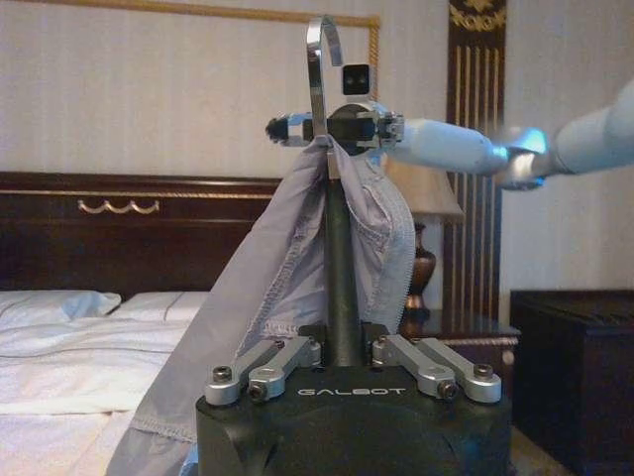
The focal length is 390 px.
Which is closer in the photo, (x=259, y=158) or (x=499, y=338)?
(x=499, y=338)

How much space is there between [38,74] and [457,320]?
213.4cm

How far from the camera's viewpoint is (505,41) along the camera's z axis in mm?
1963

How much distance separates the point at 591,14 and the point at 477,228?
1276mm

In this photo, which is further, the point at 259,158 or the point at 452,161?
the point at 259,158

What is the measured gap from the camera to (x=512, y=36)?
197.2cm

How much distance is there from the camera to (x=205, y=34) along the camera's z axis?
5.977 feet

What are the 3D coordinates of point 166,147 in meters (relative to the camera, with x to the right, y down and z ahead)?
(-0.710, -0.447, 1.820)

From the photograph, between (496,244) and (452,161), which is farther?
(496,244)

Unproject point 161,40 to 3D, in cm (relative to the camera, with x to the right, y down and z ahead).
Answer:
(-73.0, -94.3, 180.1)

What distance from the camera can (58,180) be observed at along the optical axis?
5.619 feet

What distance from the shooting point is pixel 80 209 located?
1731 mm

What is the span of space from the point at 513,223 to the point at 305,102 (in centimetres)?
122.4

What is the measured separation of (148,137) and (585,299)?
228.8 cm

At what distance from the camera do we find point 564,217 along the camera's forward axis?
2.032 meters

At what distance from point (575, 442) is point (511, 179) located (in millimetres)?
1478

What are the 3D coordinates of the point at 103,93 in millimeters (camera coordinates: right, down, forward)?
(-990, -686, 1780)

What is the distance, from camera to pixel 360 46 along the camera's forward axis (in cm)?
189.7

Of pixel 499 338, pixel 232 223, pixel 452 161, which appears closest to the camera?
pixel 452 161

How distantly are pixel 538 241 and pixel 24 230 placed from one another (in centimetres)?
247.0

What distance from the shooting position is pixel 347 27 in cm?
189.0

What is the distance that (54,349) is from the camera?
92.3 cm

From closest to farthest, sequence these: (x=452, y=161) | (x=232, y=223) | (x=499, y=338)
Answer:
(x=452, y=161) → (x=499, y=338) → (x=232, y=223)
